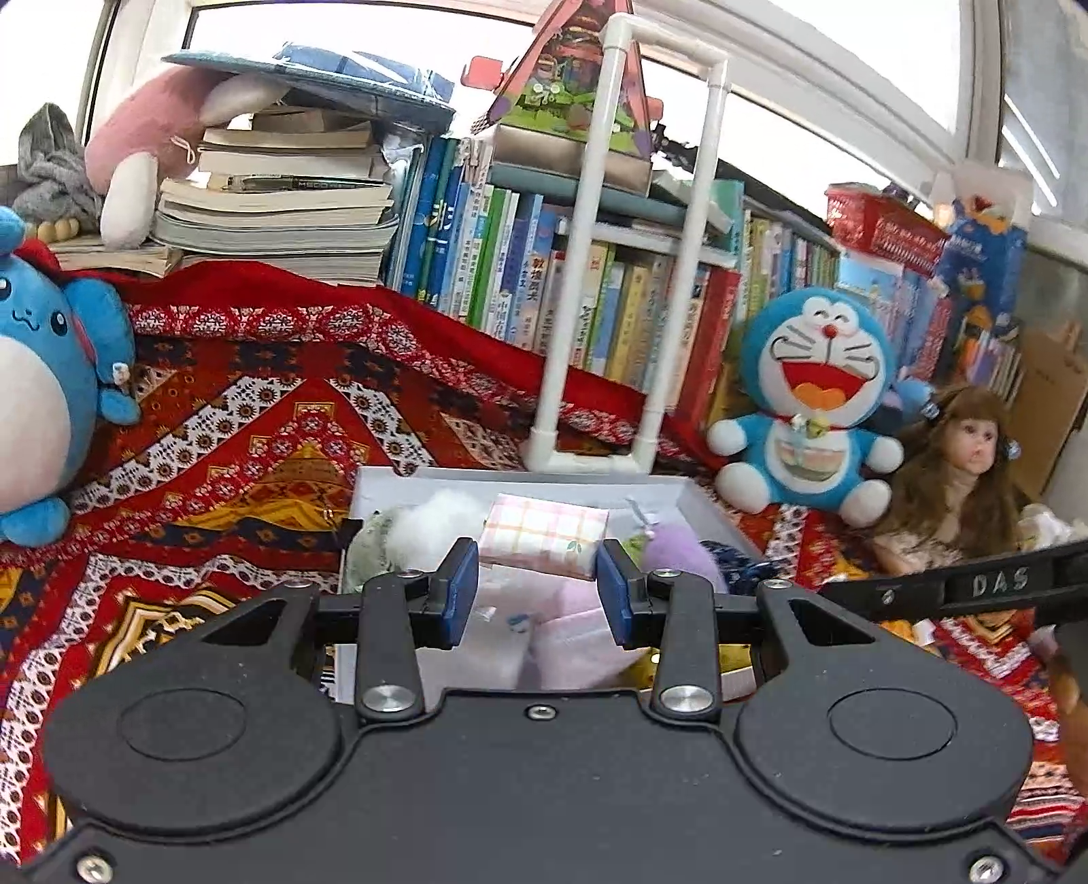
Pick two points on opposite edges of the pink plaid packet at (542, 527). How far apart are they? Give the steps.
Actual span ~ 2.4 cm
Opposite edges: (536, 571), (547, 501)
Span in pixels = sqrt((547 - 536)**2 + (571 - 501)**2) = 71 px
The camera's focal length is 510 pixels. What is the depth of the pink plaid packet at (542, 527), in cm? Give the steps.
Depth = focal length * actual span / span in pixels = 510 * 2.4 / 71 = 17.2 cm
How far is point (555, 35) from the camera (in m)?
0.40
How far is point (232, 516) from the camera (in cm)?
33.8
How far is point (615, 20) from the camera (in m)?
0.36
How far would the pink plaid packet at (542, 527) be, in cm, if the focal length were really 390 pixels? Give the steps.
Depth = focal length * actual span / span in pixels = 390 * 2.4 / 71 = 13.2 cm
